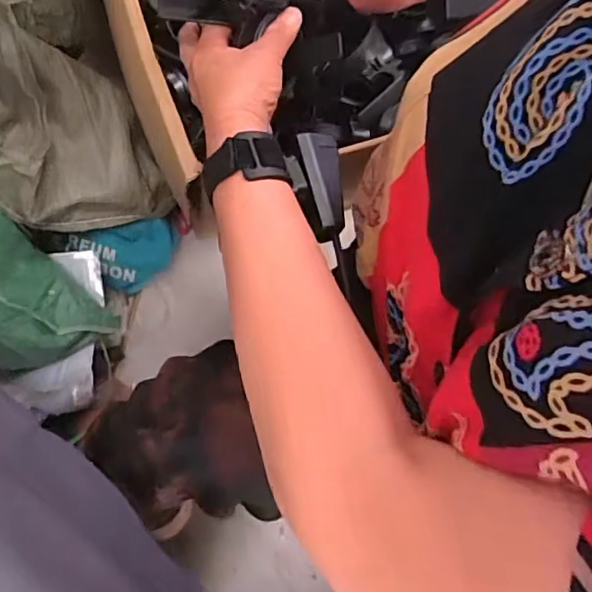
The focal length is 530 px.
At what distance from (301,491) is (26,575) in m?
0.142

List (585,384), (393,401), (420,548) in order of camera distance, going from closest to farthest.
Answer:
(585,384) < (420,548) < (393,401)

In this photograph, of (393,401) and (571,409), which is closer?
(571,409)

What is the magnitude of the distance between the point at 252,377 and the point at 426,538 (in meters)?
0.098

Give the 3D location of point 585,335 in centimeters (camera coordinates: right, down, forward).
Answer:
(7.9, 0.8, 17.6)

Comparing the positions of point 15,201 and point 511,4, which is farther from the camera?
point 15,201

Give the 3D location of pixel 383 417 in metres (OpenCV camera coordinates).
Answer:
(0.033, 0.048, 0.255)

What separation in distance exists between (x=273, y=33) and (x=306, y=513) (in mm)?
286

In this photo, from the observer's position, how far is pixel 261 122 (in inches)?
12.91

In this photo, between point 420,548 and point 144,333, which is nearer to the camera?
point 420,548

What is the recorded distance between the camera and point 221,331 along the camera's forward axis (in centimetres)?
75.5

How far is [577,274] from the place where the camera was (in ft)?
0.622

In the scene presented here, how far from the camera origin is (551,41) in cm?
20.6

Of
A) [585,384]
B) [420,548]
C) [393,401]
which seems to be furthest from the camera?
[393,401]

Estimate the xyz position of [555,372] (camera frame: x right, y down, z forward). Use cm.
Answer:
(7.4, 1.9, 18.6)

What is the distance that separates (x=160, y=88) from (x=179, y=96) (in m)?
0.185

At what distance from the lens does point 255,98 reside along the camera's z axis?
33.2 cm

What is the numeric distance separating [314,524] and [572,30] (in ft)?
0.694

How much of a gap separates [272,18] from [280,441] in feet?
0.911

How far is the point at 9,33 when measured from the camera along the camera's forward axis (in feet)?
1.585

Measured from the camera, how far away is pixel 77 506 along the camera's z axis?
0.345 metres

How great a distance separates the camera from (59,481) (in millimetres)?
354

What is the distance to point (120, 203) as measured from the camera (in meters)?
0.616
